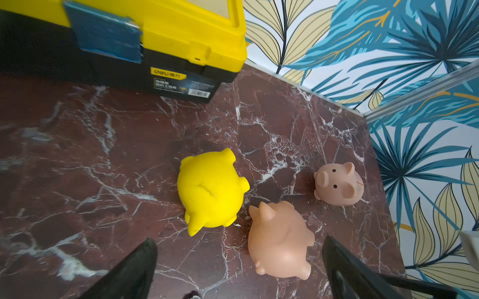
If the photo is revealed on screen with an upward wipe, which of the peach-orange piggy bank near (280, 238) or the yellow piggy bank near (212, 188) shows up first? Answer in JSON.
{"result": "the peach-orange piggy bank"}
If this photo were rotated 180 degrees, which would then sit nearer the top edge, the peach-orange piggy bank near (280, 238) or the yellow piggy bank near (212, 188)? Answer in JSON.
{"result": "the peach-orange piggy bank"}
